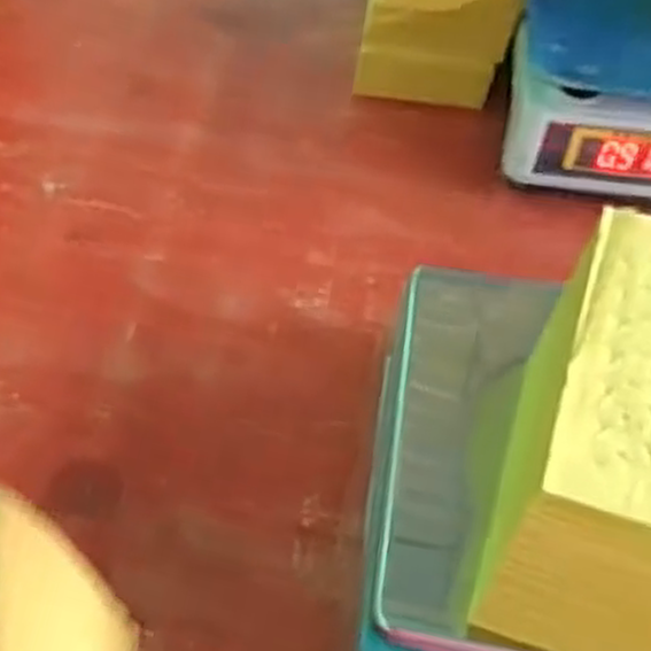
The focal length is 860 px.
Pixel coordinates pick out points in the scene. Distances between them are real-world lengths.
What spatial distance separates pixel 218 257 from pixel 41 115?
0.24 meters

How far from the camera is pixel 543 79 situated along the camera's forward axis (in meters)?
0.66

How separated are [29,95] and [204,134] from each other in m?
0.17

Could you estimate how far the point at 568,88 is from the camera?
666mm

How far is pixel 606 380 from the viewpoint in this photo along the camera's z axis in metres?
0.37

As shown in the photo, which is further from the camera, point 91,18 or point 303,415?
point 91,18

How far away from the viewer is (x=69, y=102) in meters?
0.76

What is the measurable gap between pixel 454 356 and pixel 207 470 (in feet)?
0.57

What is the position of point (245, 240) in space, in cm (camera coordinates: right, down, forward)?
(-6.4, -6.7, 67.5)

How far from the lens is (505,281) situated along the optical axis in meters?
0.52

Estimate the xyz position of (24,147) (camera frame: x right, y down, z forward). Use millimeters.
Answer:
(-261, -155, 721)

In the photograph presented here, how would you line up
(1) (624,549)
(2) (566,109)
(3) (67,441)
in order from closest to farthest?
1. (1) (624,549)
2. (3) (67,441)
3. (2) (566,109)

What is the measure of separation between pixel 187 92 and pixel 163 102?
0.091 feet

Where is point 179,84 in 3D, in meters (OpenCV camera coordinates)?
(-0.138, -0.226, 0.801)

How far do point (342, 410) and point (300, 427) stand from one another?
3.1 centimetres

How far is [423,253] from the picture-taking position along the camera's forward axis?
0.68 metres

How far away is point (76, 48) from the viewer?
80.6 cm

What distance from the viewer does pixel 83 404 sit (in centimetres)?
57.2

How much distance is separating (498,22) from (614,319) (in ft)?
1.40

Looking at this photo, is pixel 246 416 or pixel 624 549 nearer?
pixel 624 549

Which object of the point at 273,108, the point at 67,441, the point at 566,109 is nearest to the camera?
the point at 67,441

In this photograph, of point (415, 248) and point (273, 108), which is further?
point (273, 108)

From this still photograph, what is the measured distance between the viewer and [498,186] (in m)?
0.73
